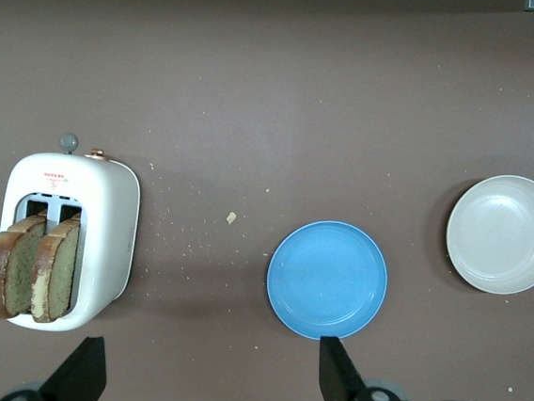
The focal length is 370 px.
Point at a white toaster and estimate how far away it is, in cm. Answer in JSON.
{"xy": [65, 184], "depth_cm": 43.8}
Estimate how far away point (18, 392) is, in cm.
10.7
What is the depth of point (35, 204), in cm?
45.2
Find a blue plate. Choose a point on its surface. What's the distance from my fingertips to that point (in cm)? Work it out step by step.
Where the fingertips would meet: at (213, 343), depth ≈ 16.4 cm
Blue plate: at (328, 275), depth ≈ 60.9 cm
Forward = object depth − fingertip depth = 60.9 − 16.4 = 44.5 cm
Right of the fingertips ≈ 16.5 cm
Down from the fingertips ≈ 5.4 cm
Distance = √(forward² + right² + down²) = √(44.5² + 16.5² + 5.4²) = 47.8 cm
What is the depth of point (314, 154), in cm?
60.4
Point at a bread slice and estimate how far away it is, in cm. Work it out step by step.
Pixel: (12, 253)
Edge pixels: (1, 317), (21, 221)
Apparent span = √((21 − 1)² + (317 − 221)²) = 98 px
Real span ≈ 10.7 cm
Distance = focal length × real span ÷ apparent span = 370 × 10.7 ÷ 98 = 40.4 cm
